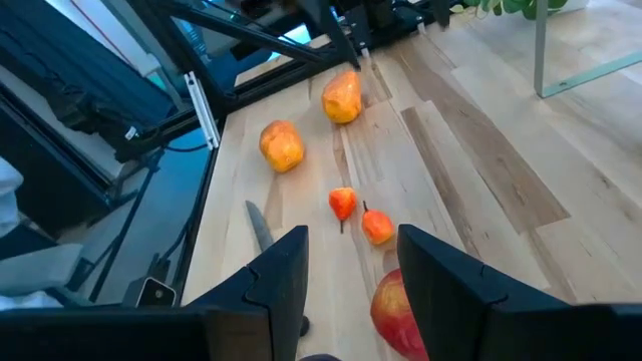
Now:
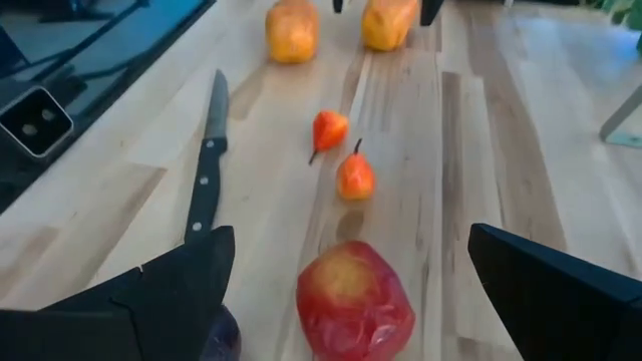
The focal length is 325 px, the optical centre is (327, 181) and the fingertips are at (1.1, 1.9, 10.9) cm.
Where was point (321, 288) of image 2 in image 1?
[385, 311]
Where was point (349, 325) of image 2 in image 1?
[412, 325]
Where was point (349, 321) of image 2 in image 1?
[411, 323]
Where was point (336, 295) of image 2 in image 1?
[395, 310]
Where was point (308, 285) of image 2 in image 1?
[377, 313]
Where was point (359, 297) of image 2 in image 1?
[408, 304]
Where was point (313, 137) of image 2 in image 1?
[334, 214]
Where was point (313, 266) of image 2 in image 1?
[375, 299]
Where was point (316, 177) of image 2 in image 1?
[351, 240]
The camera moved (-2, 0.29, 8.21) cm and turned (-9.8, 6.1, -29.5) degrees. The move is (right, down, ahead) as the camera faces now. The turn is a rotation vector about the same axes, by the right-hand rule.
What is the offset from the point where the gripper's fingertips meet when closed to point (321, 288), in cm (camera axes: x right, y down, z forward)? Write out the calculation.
Match in image 1: (385, 311)
Lens distortion: small
Corrected for the turn = (385, 311) rotated by (9.8, -6.1, 29.5) degrees = (295, 254)
Disparity in y = 254 - 288 = -34 px
Pixels from centre = 254 - 181 = 73 px
Depth = (focal length × move down - pixels from centre × move ahead) / disparity = (325 × 0.29 - 73 × 8.21) / (-34) = (94.25 - 599.33) / (-34) = -505.08 / (-34) = 14.9 cm
Right of the camera = (x - centre x) × depth / focal length = (321 - 327) × 14.9 / 325 = -0.3 cm
Down from the camera = (y - centre y) × depth / focal length = (288 - 181) × 14.9 / 325 = 4.9 cm
Offset = (right, down, depth) - fingertips = (-0.3, 4.9, 14.9) - (1.1, 1.9, 10.9) = (-1.4, 3.0, 4.0) cm
Between the fingers? no
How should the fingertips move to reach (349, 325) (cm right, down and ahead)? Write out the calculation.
Match in image 1: (412, 325)
Lens distortion: small
Corrected for the turn = (412, 325) rotated by (9.8, -6.1, 29.5) degrees = (311, 276)
Disparity in y = 276 - 325 = -49 px
Pixels from centre = 276 - 181 = 95 px
Depth = (focal length × move down - pixels from centre × move ahead) / disparity = (325 × 0.29 - 95 × 8.21) / (-49) = (94.25 - 779.95) / (-49) = -685.7 / (-49) = 14.0 cm
Right of the camera = (x - centre x) × depth / focal length = (349 - 327) × 14.0 / 325 = 0.9 cm
Down from the camera = (y - centre y) × depth / focal length = (325 - 181) × 14.0 / 325 = 6.2 cm
Offset = (right, down, depth) - fingertips = (0.9, 6.2, 14.0) - (1.1, 1.9, 10.9) = (-0.2, 4.3, 3.1) cm
Between the fingers? no
